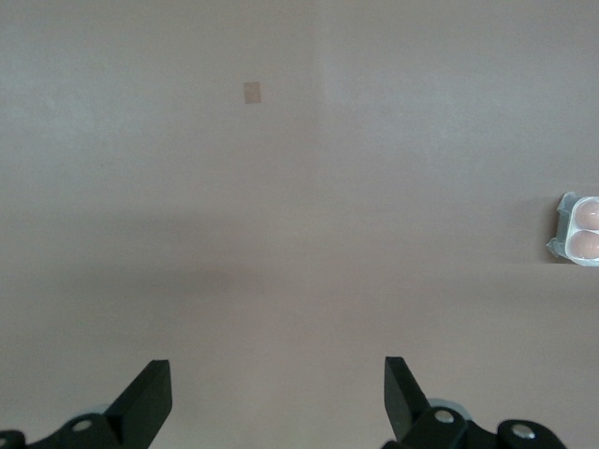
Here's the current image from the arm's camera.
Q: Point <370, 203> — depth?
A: 557 mm
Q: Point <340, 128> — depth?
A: 536 mm
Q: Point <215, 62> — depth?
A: 517 mm
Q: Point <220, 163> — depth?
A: 543 mm
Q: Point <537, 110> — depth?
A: 534 mm
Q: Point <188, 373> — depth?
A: 607 mm
